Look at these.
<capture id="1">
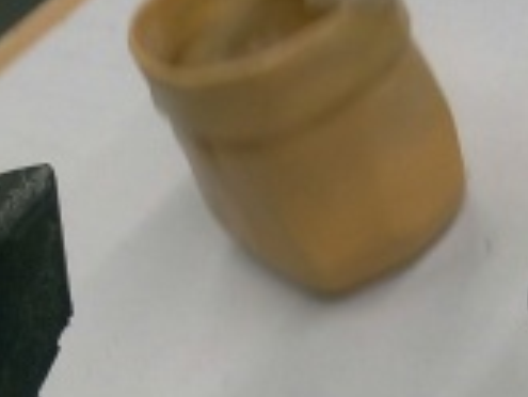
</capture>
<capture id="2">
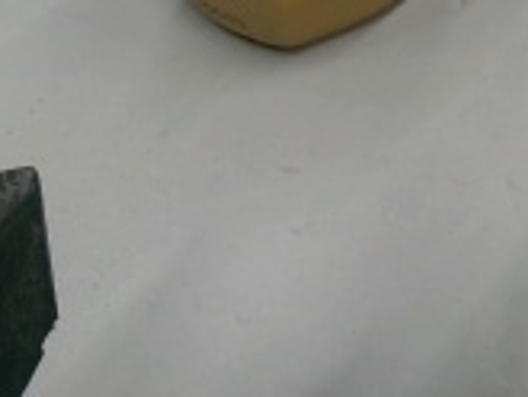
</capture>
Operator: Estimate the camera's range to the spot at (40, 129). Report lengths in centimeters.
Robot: 19.8
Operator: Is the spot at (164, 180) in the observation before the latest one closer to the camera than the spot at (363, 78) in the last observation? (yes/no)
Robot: no
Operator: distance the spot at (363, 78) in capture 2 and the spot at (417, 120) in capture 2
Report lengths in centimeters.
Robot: 2.1
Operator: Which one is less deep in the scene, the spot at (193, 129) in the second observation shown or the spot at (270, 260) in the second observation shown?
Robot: spot at (270, 260) in the second observation shown
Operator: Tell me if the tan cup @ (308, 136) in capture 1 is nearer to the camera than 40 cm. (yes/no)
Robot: yes
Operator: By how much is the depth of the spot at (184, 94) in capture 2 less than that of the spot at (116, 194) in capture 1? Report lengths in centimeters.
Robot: 9.5
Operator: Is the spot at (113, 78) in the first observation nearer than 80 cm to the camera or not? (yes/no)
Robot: yes
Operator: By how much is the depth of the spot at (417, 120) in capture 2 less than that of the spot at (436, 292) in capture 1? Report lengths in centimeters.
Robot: 3.1
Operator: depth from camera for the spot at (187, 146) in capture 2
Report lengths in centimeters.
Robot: 17.7
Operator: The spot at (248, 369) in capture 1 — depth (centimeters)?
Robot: 19.7
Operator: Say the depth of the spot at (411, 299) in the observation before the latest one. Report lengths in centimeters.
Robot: 19.4
